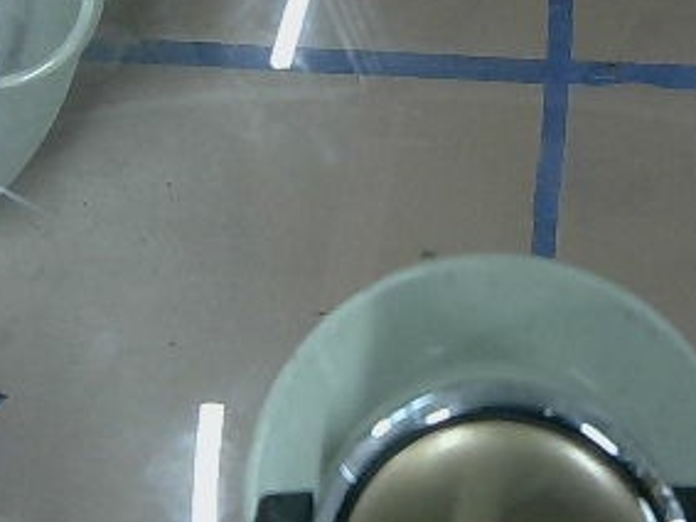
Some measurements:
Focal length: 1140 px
Compute the depth of point x=640, y=387 in camera coordinates. (Unit: inches) No need to be exact. Digits only. 6
How far from the camera would you say point x=79, y=171 is (inches)? No need to be exact. Digits only. 19
In terms of distance to the camera, which is greater: point x=394, y=422 or point x=389, y=57? point x=389, y=57
Looking at this photo, what's the depth of point x=340, y=377 (inches)? No need to be exact. Digits only. 6
Give me the direct distance from point x=394, y=422 to point x=478, y=84. (Unit: inches) No need to be exact. Digits only. 13
